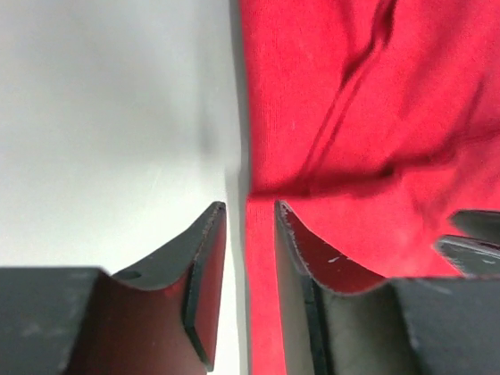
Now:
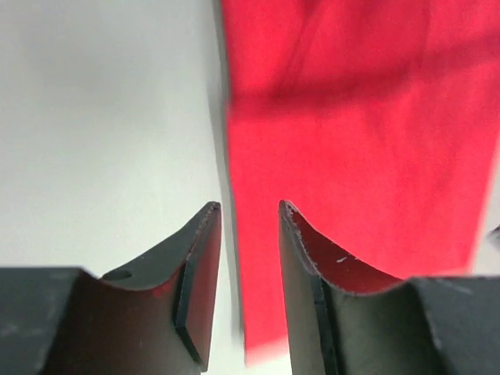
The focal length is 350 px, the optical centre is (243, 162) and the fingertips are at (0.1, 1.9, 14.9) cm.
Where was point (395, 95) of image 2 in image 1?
[430, 174]
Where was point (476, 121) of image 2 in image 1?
out of view
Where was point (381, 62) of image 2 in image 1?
[420, 141]
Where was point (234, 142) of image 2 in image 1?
[249, 218]
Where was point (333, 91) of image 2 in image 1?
[358, 178]
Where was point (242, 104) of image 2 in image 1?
[261, 192]
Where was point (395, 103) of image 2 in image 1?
[429, 182]
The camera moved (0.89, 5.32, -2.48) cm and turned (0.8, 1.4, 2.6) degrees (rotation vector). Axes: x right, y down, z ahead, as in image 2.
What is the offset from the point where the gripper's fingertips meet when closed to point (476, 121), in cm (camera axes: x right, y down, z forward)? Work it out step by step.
In image 1: out of view, so can't triangulate
Depth by eye: about 31.0 cm
Right of the camera: about 21.0 cm
Down from the camera: about -3.6 cm
Offset = (right, down, depth) - fingertips = (21.0, -3.6, 31.0) - (0.1, 1.9, 14.9) = (20.9, -5.5, 16.1) cm
Between the fingers? no
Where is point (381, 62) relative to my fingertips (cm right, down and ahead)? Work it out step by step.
In image 1: (420, 141)
Lens distortion: small
Without the rotation = (420, 141) rotated by (-0.8, -1.4, -2.6) degrees = (408, 138)
Disparity in y = 138 - 62 = 76 px
Pixels from centre = 138 - 162 = -24 px
Depth = (focal length * move down - pixels from centre * move ahead) / disparity = (350 * 5.32 - (-24) * (-2.48)) / 76 = (1862 - 59.52) / 76 = 1802.48 / 76 = 23.7 cm
Right of the camera: about 9.5 cm
Down from the camera: about -6.8 cm
Offset = (right, down, depth) - fingertips = (9.5, -6.8, 23.7) - (0.1, 1.9, 14.9) = (9.4, -8.7, 8.8) cm
Between the fingers? no
